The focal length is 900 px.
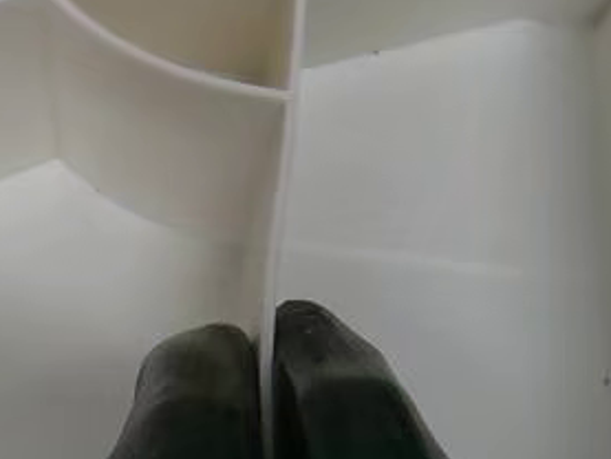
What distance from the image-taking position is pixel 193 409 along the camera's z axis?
0.064 meters

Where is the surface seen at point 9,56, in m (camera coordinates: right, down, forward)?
(-0.038, -0.022, 0.111)

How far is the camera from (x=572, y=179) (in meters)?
0.144

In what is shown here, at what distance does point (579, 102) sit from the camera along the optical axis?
151 mm

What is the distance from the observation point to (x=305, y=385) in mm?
72

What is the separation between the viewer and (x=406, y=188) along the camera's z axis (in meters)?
0.141

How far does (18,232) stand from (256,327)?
54 millimetres

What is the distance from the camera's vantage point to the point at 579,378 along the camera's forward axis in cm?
12.3

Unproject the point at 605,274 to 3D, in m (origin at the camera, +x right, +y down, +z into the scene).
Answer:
(0.042, 0.007, 0.136)

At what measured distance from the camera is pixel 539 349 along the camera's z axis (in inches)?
5.03

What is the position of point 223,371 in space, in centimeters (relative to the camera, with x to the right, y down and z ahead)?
(-0.6, 1.1, 6.8)

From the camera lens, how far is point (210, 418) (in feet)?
0.213

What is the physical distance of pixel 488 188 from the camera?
0.144 meters
